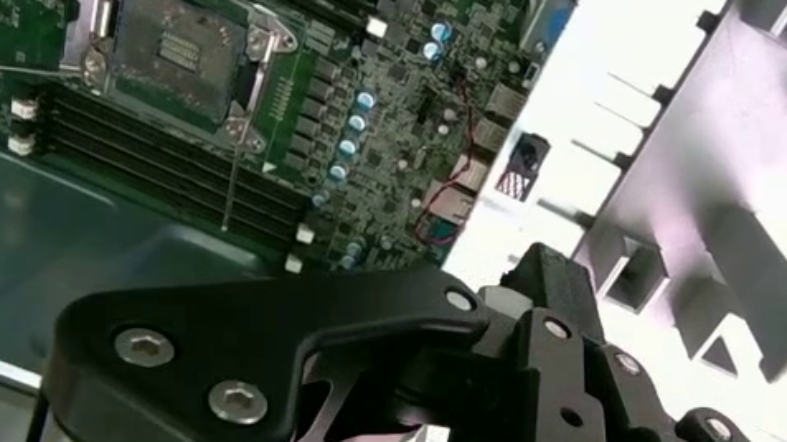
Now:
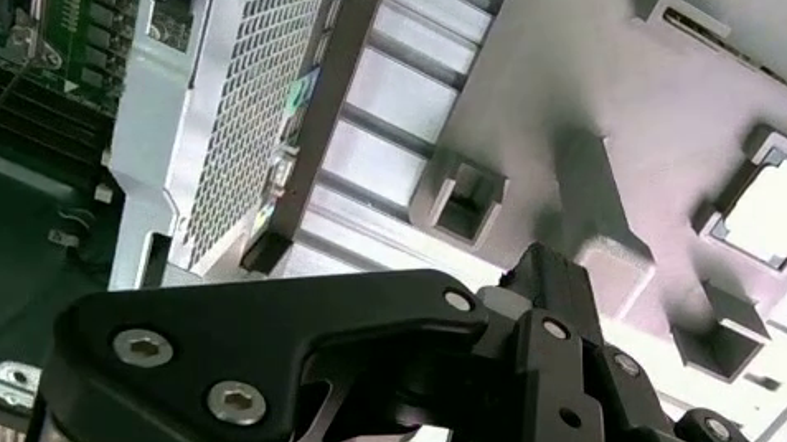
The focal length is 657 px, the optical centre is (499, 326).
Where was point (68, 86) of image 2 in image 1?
[266, 167]
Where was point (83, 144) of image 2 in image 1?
[275, 219]
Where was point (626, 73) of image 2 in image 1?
[781, 157]
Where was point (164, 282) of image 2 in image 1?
hidden
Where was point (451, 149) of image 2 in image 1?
[611, 221]
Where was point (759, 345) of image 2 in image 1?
out of view
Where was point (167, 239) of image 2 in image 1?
hidden
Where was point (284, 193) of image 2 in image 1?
hidden
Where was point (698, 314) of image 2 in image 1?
out of view
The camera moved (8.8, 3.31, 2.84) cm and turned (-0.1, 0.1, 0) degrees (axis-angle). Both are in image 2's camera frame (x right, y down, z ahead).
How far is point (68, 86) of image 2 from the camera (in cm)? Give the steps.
In image 1: (266, 167)
Lens distortion: small
Without the rotation = (266, 167) rotated by (0.1, -0.1, 0) degrees = (265, 166)
Shift in x = 265 - 68 = 197 px
Pixels from centre = 265 - 499 = -234 px
Depth = (focal length × move right - pixels from centre × move ahead) / shift = (657 × 8.8 - (-234) × 2.84) / 197 = (5781.6 - (-664.56)) / 197 = 6446.16 / 197 = 32.7 cm
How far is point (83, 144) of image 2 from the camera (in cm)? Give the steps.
In image 1: (275, 219)
Lens distortion: small
Without the rotation = (275, 219) rotated by (0.1, -0.1, 0) degrees = (274, 218)
Shift in x = 274 - 83 = 191 px
Pixels from centre = 274 - 499 = -225 px
Depth = (focal length × move right - pixels from centre × move ahead) / shift = (657 × 8.8 - (-225) × 2.84) / 191 = (5781.6 - (-639)) / 191 = 6420.6 / 191 = 33.6 cm
